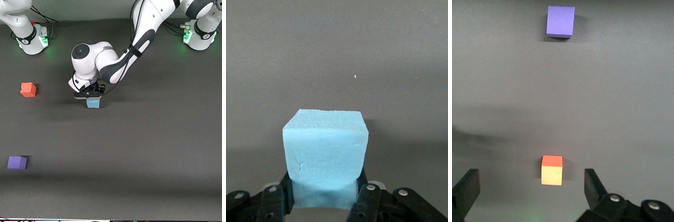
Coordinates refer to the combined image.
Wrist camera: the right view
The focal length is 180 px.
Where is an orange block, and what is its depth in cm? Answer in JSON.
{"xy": [552, 170], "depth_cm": 51.7}
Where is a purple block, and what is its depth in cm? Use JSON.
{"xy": [561, 21], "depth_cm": 41.0}
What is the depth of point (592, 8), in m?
0.45
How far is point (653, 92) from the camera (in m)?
0.49
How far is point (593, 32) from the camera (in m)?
0.47
